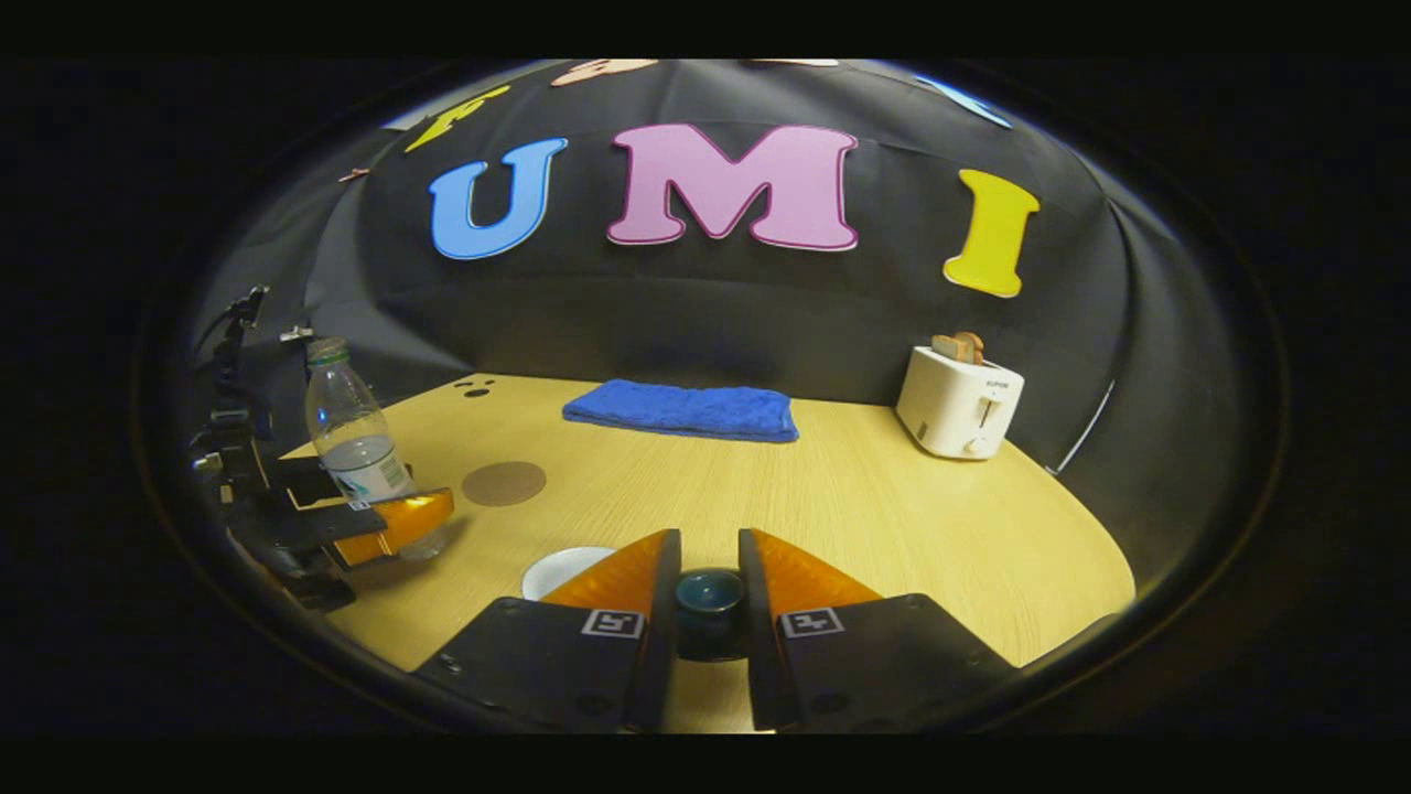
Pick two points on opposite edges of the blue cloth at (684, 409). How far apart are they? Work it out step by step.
Real size ≈ 35.4 cm
Edges: (570, 401), (791, 417)
Apparent size = √((791 − 570)² + (417 − 401)²) = 222 px
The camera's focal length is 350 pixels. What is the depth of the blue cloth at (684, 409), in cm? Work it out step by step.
Depth = focal length × real size / apparent size = 350 × 35.4 / 222 = 55.8 cm
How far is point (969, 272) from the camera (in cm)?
44.1
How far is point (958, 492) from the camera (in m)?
0.339
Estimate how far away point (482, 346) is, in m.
0.688
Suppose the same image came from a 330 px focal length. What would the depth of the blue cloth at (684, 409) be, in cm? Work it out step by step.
Depth = focal length × real size / apparent size = 330 × 35.4 / 222 = 52.6 cm
